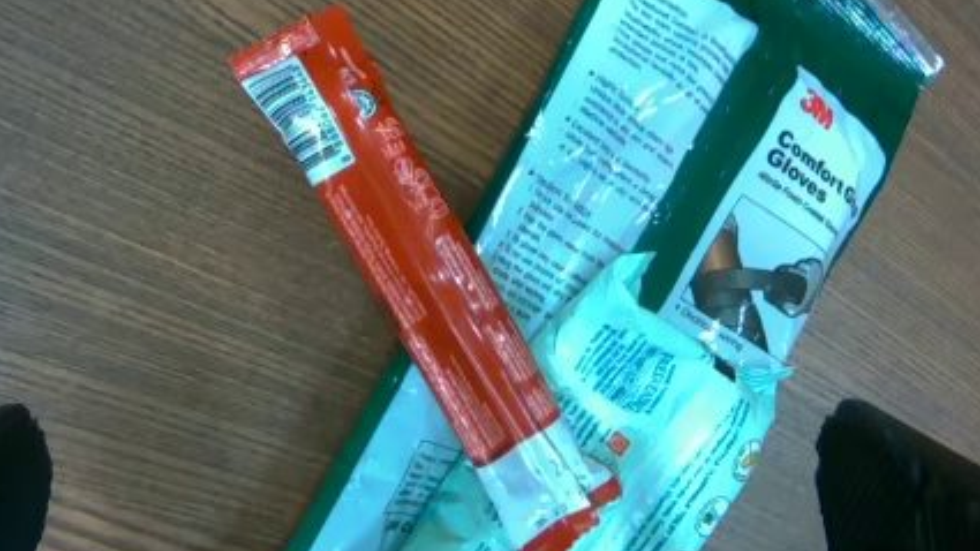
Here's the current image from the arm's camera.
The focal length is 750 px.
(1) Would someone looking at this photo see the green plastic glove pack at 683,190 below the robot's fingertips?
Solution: No.
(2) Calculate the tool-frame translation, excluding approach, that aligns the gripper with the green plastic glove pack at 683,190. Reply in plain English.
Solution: The sideways and vertical offset from the gripper's axis to the green plastic glove pack at 683,190 is 3.0 inches to the right and 1.2 inches down.
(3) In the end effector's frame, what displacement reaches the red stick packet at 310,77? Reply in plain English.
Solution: Estimate: 1.3 inches to the left, 0.5 inches up and 4.5 inches forward.
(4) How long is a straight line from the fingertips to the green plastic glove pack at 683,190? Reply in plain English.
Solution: My estimate: 6.2 inches.
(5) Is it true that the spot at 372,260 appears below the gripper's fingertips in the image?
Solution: No.
